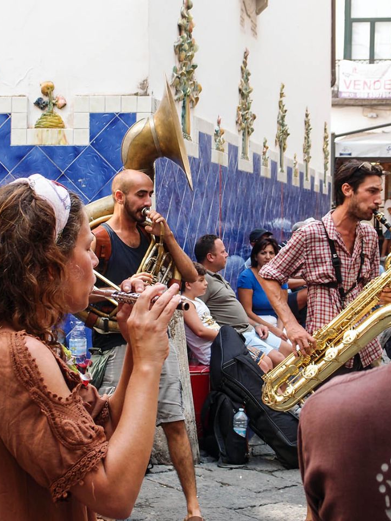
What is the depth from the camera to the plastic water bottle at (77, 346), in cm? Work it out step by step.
Edge pixels: (77, 319), (79, 367)
Actual size across the view ≈ 31.5 cm
Apparent size = √((79 - 77)² + (367 - 319)²) = 48 px
Focal length ≈ 900 px
Distance = focal length · actual size / apparent size = 900 · 31.5 / 48 = 590.6 cm
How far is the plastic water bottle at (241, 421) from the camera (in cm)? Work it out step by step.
Edge pixels: (240, 407), (240, 436)
Actual size across the view ≈ 18.9 cm
Apparent size = 436 - 407 = 29 px
Distance = focal length · actual size / apparent size = 900 · 18.9 / 29 = 586.6 cm
